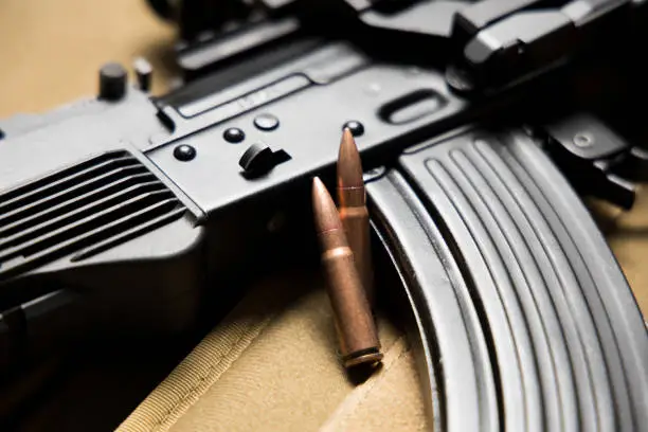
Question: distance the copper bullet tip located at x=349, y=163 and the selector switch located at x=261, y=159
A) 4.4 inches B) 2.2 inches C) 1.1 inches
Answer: C

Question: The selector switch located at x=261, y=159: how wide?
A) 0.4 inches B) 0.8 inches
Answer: A

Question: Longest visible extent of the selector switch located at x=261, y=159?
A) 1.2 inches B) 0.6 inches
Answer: B

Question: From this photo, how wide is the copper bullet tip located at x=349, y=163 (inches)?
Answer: 0.3 inches

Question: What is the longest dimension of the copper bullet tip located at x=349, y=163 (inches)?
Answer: 0.7 inches

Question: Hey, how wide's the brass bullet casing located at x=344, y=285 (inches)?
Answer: 0.4 inches

